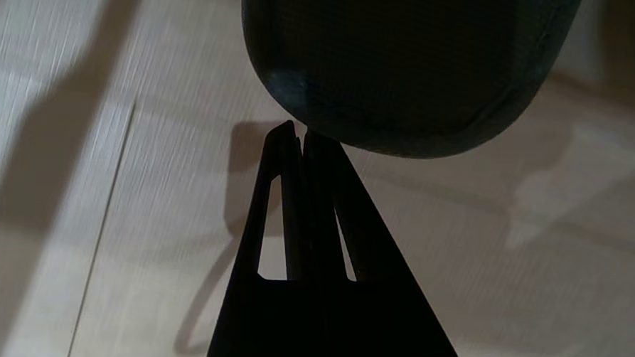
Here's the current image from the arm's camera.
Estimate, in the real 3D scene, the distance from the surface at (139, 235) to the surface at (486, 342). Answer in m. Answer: about 0.175 m
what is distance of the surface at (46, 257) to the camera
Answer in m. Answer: about 0.185 m
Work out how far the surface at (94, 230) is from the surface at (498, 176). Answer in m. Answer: about 0.180 m
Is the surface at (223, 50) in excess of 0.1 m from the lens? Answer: yep
